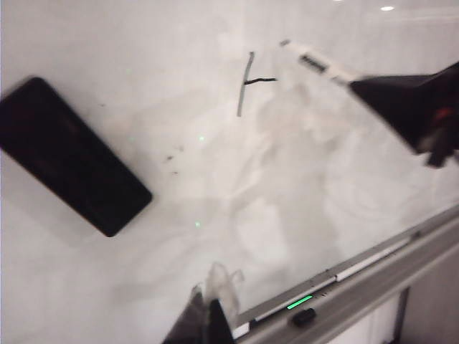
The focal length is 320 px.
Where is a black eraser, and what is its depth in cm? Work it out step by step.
Location: (305, 315)
Endpoints: (293, 323), (313, 310)
Size in pixels = sqrt((313 - 293)**2 + (323 - 310)**2) = 24 px
True size ~ 3.6 cm
Depth = focal length * true size / size in pixels = 320 * 3.6 / 24 = 48.0 cm
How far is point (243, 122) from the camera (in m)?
0.337
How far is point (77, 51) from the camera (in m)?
0.232
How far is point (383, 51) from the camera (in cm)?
44.4
